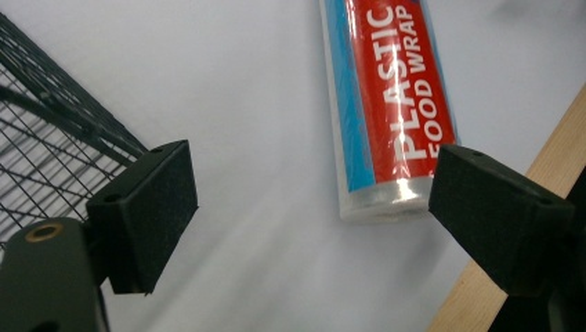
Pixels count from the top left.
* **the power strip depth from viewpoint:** not in the image
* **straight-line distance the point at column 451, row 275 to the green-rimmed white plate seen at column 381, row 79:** no green-rimmed white plate visible
